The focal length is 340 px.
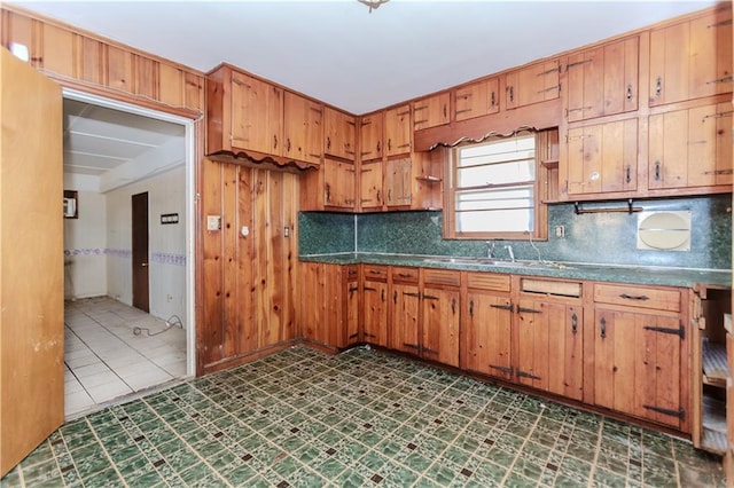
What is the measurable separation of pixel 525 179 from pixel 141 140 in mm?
4787

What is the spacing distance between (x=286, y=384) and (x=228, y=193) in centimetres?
184

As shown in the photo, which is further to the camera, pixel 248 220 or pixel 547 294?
pixel 248 220

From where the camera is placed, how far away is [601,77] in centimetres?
256

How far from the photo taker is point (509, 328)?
2.71 metres

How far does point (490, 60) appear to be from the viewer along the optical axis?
281cm

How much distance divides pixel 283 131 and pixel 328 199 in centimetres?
88

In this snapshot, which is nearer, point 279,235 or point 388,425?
point 388,425

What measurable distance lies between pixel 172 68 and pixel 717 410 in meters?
4.68

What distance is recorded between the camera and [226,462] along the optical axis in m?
1.89

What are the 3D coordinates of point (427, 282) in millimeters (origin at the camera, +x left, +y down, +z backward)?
(-567, 362, -3184)

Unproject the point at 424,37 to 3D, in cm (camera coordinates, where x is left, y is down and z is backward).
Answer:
(-43, -152, -249)

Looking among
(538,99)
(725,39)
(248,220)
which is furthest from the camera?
(248,220)

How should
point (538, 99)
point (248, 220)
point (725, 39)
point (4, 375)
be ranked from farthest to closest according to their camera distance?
point (248, 220)
point (538, 99)
point (725, 39)
point (4, 375)

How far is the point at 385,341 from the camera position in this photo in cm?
349

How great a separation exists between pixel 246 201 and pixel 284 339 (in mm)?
1565

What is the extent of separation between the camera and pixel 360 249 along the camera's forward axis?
4.59 meters

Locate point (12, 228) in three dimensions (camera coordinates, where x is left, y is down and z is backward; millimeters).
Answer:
(1939, -85, -1846)

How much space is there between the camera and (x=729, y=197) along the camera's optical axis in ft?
7.64

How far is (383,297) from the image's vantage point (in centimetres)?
351

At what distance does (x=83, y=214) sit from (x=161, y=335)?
4.50m

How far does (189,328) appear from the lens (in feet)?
10.0

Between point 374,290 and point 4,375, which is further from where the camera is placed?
point 374,290
